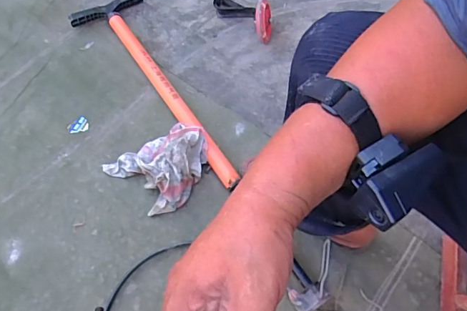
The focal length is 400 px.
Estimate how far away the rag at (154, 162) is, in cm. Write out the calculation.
Opposite edges: (110, 176), (197, 128)
True size ≈ 19.4 cm
Apparent size = √((197 - 110)² + (176 - 128)²) = 99 px
Distance = focal length × true size / apparent size = 400 × 19.4 / 99 = 78.4 cm
